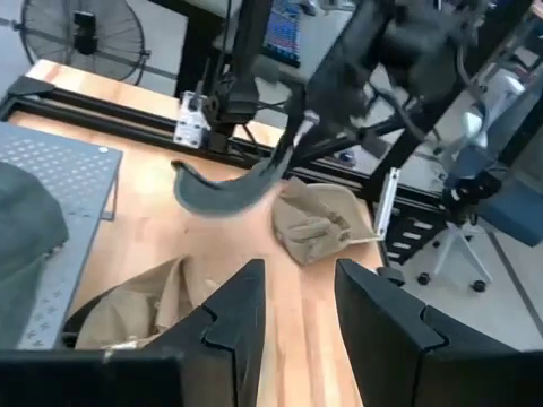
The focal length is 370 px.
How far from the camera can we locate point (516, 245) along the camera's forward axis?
2553 millimetres

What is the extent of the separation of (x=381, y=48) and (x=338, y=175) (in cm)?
49.7

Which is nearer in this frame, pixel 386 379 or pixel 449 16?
pixel 386 379

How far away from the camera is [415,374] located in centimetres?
6.0

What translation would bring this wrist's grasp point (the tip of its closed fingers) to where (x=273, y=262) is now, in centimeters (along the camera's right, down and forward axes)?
(-0.5, 8.2, 52.1)

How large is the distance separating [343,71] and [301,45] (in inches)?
32.79

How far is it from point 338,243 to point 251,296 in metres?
0.611

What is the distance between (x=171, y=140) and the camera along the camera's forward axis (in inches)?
28.78

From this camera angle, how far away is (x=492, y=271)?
2.252 m

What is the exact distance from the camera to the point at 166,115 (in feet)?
2.577

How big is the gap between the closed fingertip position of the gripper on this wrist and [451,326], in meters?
0.050

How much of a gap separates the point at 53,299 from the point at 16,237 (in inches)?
2.78

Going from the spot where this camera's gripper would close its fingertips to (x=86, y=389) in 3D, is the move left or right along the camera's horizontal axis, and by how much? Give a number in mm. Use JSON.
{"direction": "left", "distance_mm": 26}

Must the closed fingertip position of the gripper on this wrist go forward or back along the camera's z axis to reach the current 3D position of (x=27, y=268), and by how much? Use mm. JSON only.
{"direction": "forward", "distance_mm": 171}

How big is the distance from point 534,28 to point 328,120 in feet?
16.021

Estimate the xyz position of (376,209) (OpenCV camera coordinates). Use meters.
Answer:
(0.233, 0.014, 0.821)

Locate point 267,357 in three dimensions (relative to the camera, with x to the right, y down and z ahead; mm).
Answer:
(-6, 218, 513)

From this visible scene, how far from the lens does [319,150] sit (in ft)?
2.594

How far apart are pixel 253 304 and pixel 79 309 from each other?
1.458ft

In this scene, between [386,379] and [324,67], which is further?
[324,67]

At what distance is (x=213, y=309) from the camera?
0.237ft

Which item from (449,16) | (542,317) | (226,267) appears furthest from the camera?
(542,317)

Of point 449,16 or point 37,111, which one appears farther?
point 37,111

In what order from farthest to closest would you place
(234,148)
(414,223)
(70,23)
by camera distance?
(70,23) > (414,223) > (234,148)

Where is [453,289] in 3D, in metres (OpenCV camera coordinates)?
(0.992, 0.474, 2.008)

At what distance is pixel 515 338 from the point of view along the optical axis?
192.9cm

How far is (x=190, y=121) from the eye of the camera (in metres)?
0.768
